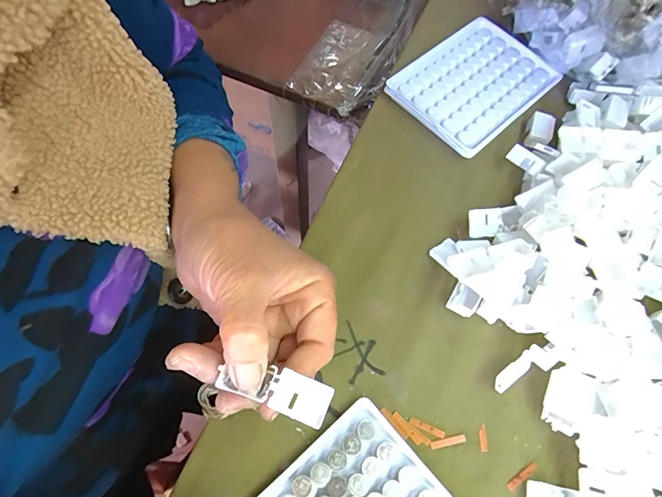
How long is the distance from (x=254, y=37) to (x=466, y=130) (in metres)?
0.252

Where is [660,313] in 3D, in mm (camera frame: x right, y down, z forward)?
(214, 42, 260)

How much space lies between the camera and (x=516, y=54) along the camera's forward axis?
357mm

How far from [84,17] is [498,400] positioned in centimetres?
30.4

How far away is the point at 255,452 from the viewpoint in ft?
0.771

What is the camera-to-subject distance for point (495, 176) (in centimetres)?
31.0

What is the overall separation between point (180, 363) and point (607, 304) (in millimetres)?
255

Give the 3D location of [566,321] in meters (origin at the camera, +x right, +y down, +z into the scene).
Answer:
(0.148, 0.046, 0.253)

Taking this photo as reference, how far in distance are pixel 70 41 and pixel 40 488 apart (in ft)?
0.967

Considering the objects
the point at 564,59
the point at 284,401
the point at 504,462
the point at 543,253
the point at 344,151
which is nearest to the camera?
the point at 284,401

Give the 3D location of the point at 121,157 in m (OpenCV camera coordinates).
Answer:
(-0.120, -0.052, 0.232)

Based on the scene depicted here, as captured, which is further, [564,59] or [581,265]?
[564,59]

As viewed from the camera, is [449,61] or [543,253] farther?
[449,61]

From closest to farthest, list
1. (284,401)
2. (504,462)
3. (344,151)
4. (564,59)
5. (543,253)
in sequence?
1. (284,401)
2. (504,462)
3. (543,253)
4. (564,59)
5. (344,151)

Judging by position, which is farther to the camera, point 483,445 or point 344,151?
point 344,151

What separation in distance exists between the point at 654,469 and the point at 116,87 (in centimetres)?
36.0

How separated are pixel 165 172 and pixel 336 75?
227mm

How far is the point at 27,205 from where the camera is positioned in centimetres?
19.7

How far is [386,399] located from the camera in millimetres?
246

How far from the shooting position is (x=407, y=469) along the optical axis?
0.741 ft

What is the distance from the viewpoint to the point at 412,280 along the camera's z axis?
10.90 inches

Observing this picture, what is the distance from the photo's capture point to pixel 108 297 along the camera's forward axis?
253mm

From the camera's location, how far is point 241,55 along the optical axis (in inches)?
16.52
